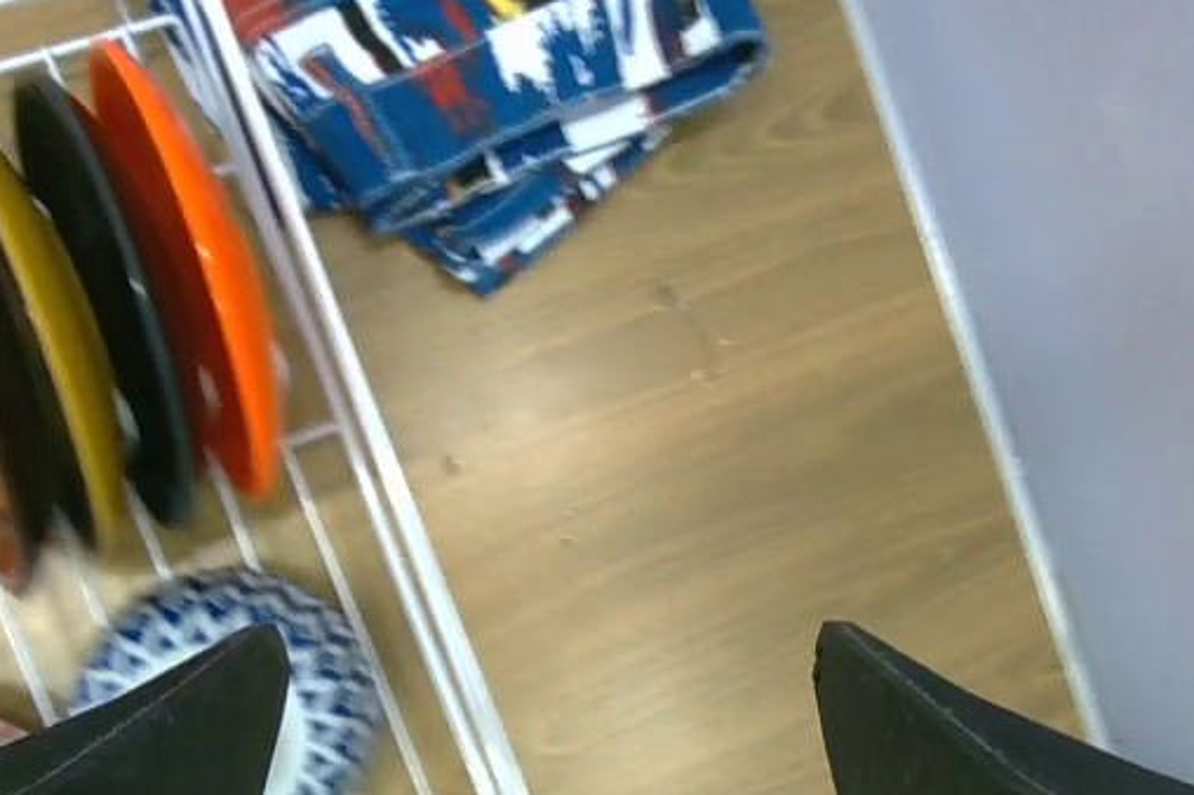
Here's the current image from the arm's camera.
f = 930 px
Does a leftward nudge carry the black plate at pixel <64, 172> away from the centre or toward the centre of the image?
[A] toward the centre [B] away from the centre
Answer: B
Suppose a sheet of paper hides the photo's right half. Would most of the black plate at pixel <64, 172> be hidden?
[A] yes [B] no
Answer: B
